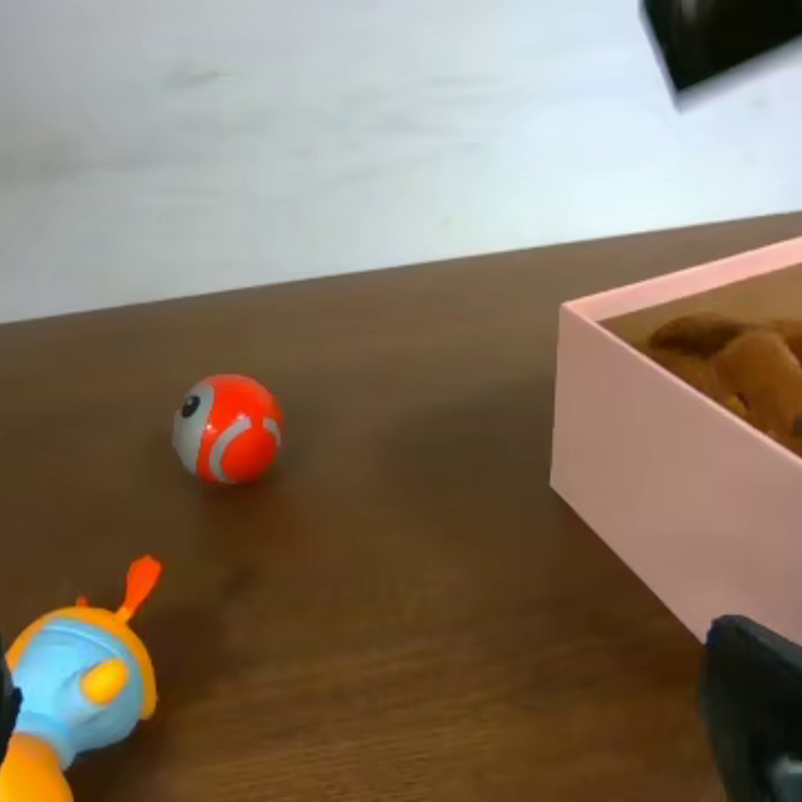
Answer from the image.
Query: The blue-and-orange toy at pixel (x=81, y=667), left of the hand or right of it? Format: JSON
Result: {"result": "left"}
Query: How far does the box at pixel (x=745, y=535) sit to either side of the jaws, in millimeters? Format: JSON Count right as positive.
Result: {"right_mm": 131}
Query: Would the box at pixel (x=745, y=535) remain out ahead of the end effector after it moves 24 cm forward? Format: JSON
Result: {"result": false}
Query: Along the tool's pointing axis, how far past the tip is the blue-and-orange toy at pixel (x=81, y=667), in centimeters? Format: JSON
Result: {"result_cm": 10.9}
